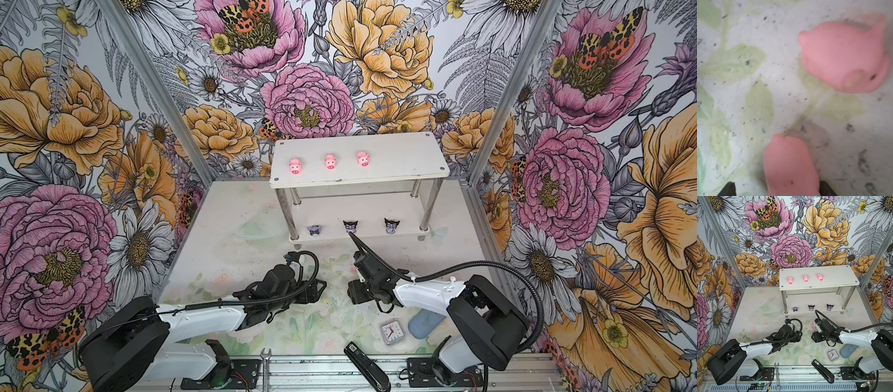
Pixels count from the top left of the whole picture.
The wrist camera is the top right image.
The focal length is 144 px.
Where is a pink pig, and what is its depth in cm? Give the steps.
Pixel: (789, 178)
Edge pixels: (764, 174), (818, 177)
Span in the image = √((818 - 764)² + (177 - 174)²) = 54 px
True span ≈ 3.3 cm
Distance = focal length · true span / span in the image = 144 · 3.3 / 54 = 8.8 cm
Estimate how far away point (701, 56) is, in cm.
12.7
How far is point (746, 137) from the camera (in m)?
0.115
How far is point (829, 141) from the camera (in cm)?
9.6
